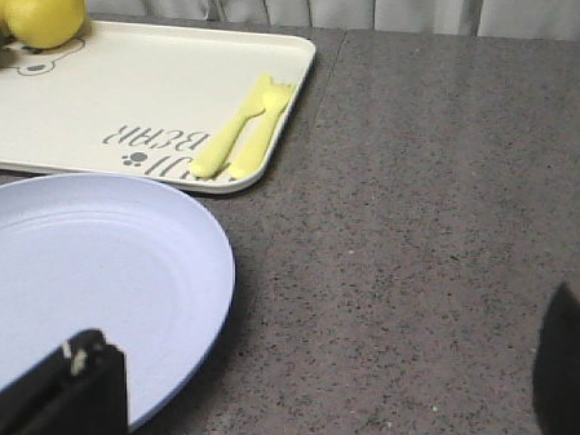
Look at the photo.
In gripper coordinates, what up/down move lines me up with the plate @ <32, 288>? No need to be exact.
12 centimetres down
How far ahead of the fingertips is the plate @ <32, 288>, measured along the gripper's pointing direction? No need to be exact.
~25 centimetres
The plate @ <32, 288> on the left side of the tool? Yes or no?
Yes
